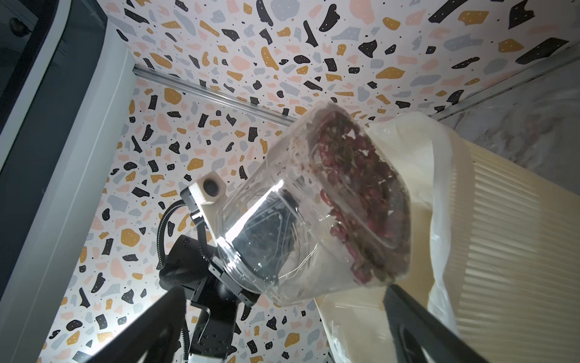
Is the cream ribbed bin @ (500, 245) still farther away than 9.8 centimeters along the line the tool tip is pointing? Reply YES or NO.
NO
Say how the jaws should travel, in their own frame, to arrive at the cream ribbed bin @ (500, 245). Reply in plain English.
Measured from the fingertips in gripper coordinates, the cream ribbed bin @ (500, 245) lies 16 centimeters to the right, 2 centimeters down and 6 centimeters forward.
